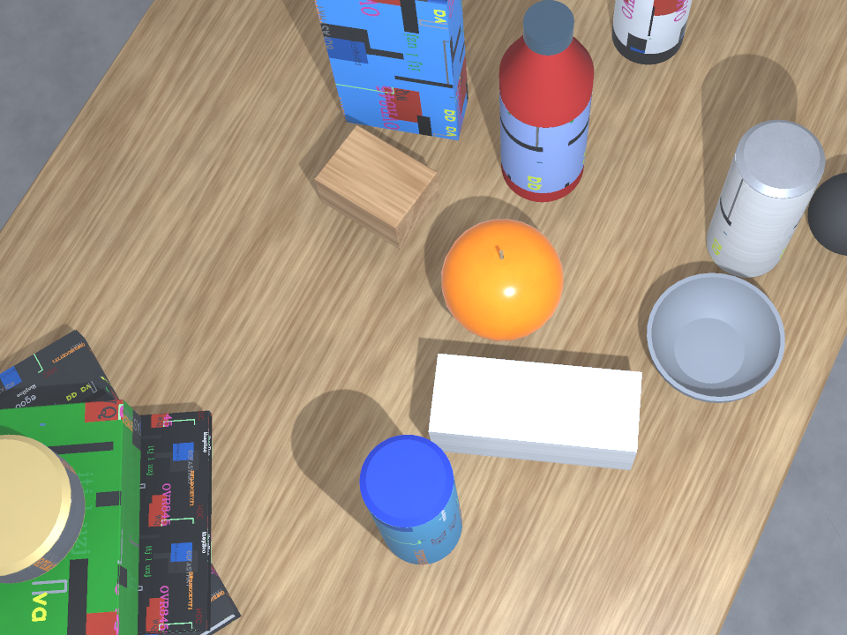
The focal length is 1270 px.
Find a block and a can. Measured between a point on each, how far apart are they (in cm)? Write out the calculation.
Block: pixel (535, 411), depth ≈ 80.5 cm
Can: pixel (764, 197), depth ≈ 76.0 cm
Gap across the image ≈ 18.7 cm
Depth gap = 80.5 − 76.0 = 4.5 cm
Distance = √(gap across the image² + depth gap²) = √(18.7² + 4.5²) = 19.2 cm
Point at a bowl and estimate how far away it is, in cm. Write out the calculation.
Location: (715, 338)
Opposite edges: (667, 289), (763, 385)
Apparent size = √((763 − 667)² + (385 − 289)²) = 136 px
True size ≈ 8.8 cm
Depth = focal length × true size ÷ apparent size = 1270 × 8.8 ÷ 136 = 82.2 cm
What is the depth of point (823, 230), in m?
0.85
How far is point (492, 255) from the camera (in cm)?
81.5
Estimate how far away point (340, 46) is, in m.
0.84
